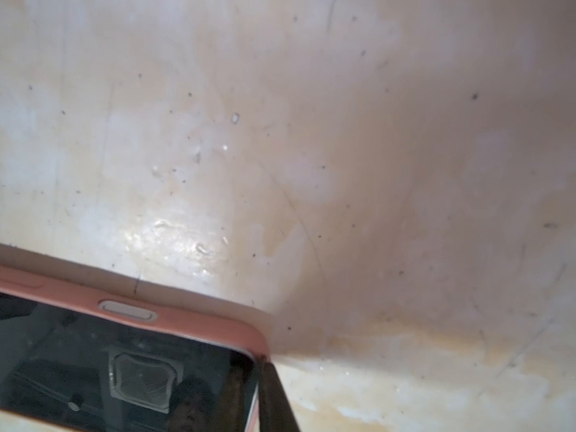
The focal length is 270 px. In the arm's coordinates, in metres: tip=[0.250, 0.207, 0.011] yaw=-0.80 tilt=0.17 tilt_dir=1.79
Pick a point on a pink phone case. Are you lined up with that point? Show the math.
Pink phone case: pixel (206, 328)
Spot straight below the gripper: (248, 381)
Error right in the picture: about -0.014 m
Error up in the picture: about 0.020 m
Picture right, in the arm's axes = (cos(yaw), sin(yaw)) = (cos(-0.80), sin(-0.80)) = (0.697, -0.717)
Picture up, in the arm's axes = (-sin(yaw), cos(yaw)) = (0.717, 0.697)
Move = error right * picture right + error up * picture up = -0.014 * (0.697, -0.717) + 0.020 * (0.717, 0.697) = (0.005, 0.024) m
Goal = tip + move = (0.250, 0.207) + (0.005, 0.024) = (0.255, 0.231) m
Distance to move = sqrt(0.005^2 + 0.024^2) = 0.025 m
Lined up (within 0.02 m)? 0.025 >= 0.02, so no
